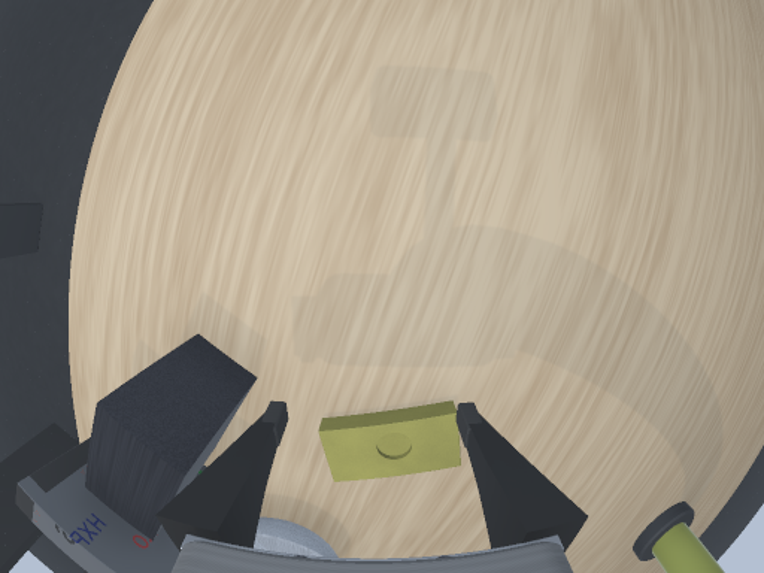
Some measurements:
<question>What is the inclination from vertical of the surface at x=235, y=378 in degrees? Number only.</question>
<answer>0</answer>
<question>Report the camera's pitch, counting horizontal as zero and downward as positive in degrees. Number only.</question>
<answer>79</answer>
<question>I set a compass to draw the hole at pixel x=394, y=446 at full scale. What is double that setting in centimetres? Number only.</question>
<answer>2.1</answer>
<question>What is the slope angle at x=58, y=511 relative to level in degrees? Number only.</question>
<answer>76</answer>
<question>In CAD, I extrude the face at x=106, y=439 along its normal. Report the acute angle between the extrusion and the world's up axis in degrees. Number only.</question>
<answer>0</answer>
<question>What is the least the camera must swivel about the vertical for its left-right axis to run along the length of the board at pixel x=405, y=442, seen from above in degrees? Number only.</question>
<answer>9</answer>
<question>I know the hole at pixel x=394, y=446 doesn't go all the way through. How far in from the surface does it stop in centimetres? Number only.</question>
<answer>0.4</answer>
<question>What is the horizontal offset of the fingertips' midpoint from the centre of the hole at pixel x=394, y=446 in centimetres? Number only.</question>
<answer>4.3</answer>
